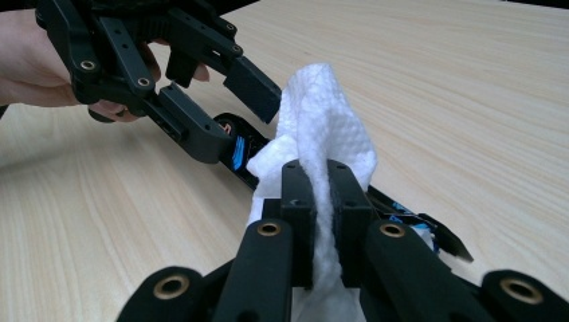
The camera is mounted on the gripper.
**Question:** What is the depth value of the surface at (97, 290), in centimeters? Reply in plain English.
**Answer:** From where the picture was taken, the surface at (97, 290) is about 17 cm away.

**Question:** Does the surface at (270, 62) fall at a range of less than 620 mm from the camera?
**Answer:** Yep

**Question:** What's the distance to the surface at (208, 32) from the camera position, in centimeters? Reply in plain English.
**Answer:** From where the picture was taken, the surface at (208, 32) is about 18 cm away.

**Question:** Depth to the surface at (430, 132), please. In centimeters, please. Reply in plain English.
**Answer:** Looking through the camera, the surface at (430, 132) is about 22 cm away.

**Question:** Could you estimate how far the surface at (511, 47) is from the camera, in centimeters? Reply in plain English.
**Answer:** The surface at (511, 47) has a depth from the camera of 30 cm.

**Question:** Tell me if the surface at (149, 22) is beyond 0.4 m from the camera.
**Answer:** Nope

